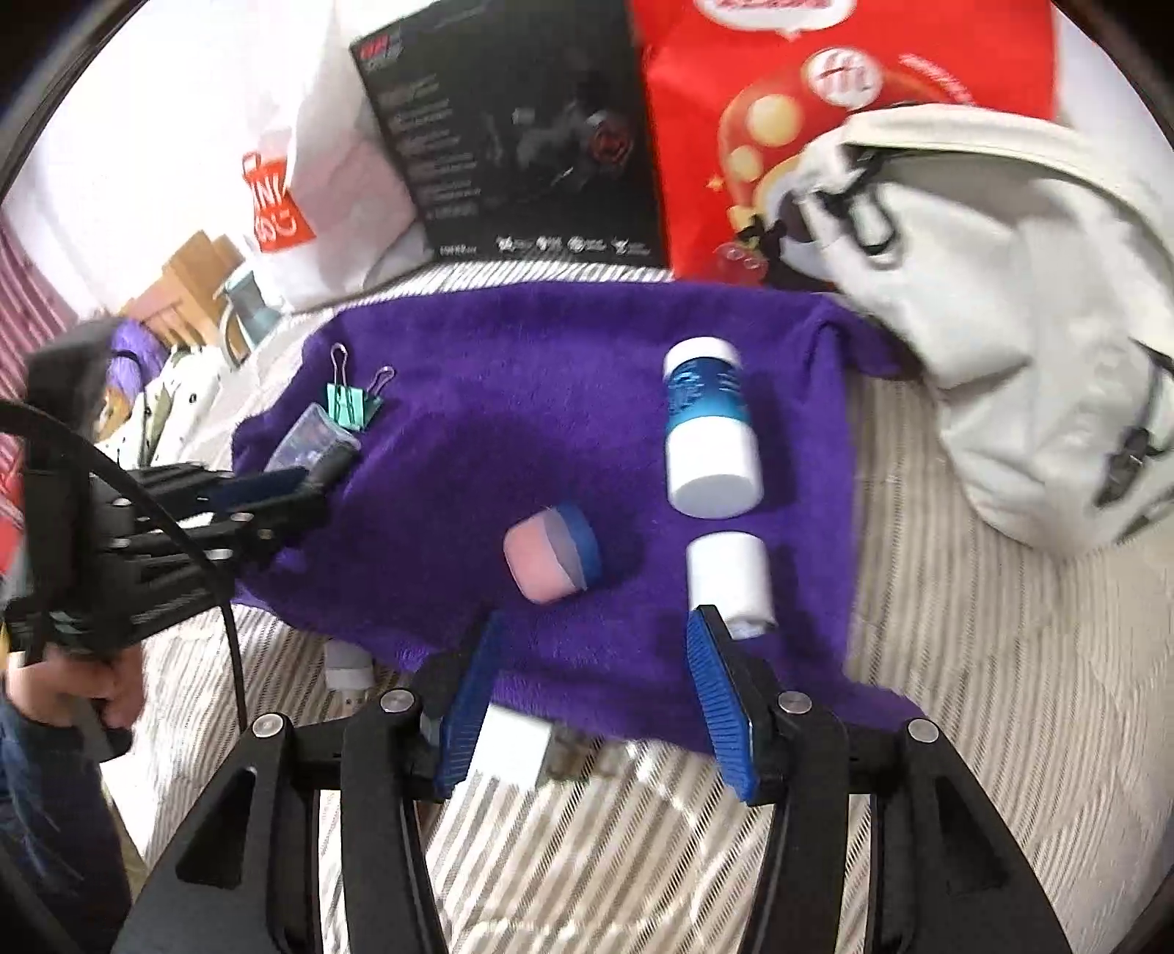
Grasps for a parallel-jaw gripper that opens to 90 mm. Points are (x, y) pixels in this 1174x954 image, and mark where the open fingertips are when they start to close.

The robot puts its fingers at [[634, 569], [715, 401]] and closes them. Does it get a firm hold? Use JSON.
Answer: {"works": false, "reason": "finger_hits_object"}

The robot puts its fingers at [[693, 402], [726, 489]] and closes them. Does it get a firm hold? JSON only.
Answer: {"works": false, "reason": "too_narrow"}

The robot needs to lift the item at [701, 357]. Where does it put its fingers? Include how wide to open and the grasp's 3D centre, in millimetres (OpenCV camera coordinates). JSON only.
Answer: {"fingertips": [[646, 442], [768, 434]], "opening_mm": 56, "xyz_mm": [50, -28, 195]}

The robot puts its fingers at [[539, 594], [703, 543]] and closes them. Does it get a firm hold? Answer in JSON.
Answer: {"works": false, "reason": "finger_hits_object"}

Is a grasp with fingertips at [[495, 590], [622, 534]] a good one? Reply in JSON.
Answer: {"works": true}

